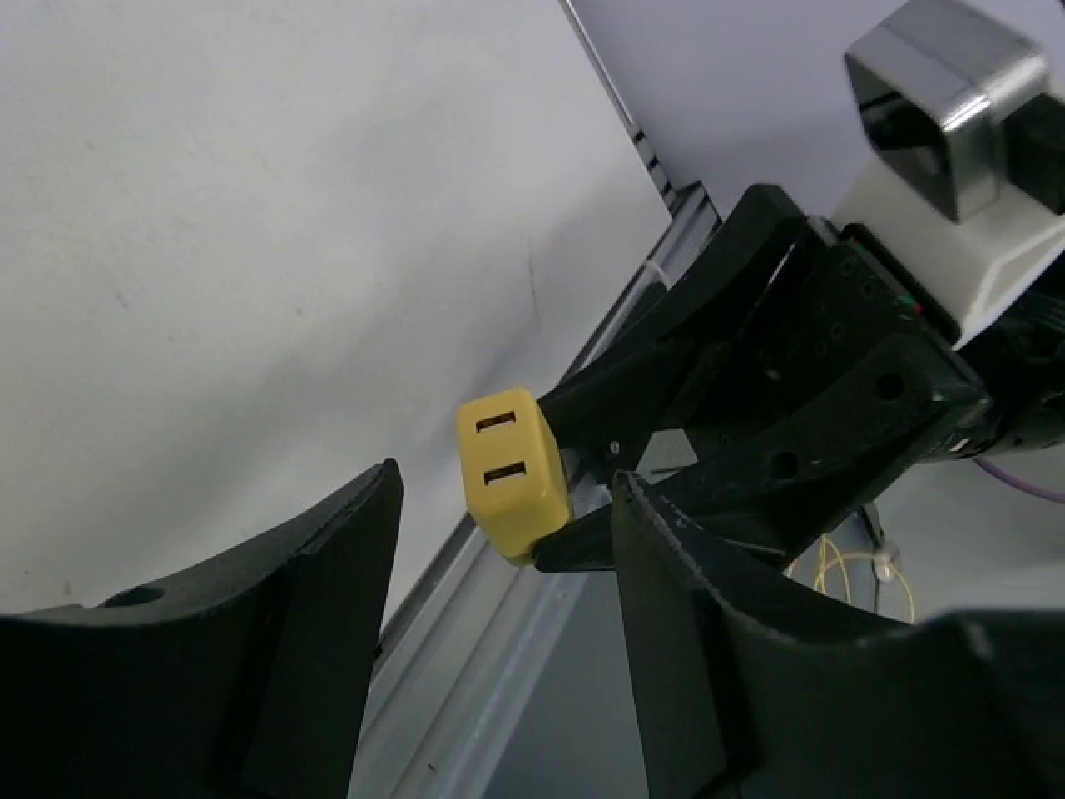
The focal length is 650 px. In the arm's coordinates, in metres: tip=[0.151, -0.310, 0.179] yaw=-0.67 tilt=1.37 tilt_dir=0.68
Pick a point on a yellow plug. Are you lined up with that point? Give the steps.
Yellow plug: pixel (511, 458)
Where the gripper would land, going straight down: (207, 552)
Error right in the picture: about 0.025 m
Error up in the picture: about 0.016 m
Picture right, in the arm's axes = (cos(yaw), sin(yaw)) = (cos(-0.67), sin(-0.67)) = (0.784, -0.621)
Picture up, in the arm's axes = (-sin(yaw), cos(yaw)) = (0.621, 0.784)
Move = error right * picture right + error up * picture up = 0.025 * (0.784, -0.621) + 0.016 * (0.621, 0.784) = (0.030, -0.003) m
New position = tip + move = (0.151, -0.310) + (0.030, -0.003) = (0.181, -0.313) m
Distance to move = sqrt(0.030^2 + (-0.003)^2) = 0.030 m
Lined up (within 0.02 m)? 0.030 >= 0.02, so no
